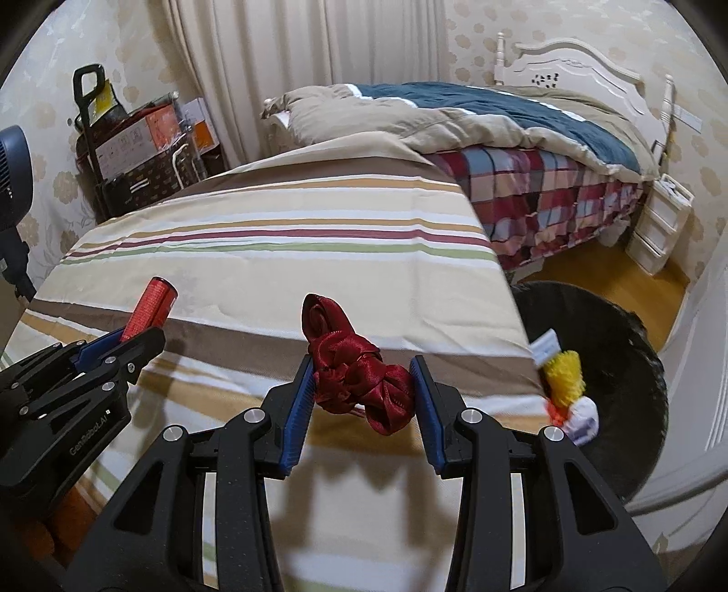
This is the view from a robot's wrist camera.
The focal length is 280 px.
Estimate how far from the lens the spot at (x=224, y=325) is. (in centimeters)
Approximately 19 cm

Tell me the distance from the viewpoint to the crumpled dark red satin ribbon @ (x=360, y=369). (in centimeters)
Approximately 10 cm

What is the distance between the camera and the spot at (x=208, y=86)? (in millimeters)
Approximately 1231 mm

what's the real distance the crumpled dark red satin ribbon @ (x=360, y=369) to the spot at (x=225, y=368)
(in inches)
Approximately 4 in

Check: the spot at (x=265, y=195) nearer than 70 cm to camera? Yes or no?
Yes

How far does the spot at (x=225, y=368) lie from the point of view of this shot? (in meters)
Approximately 0.16 m

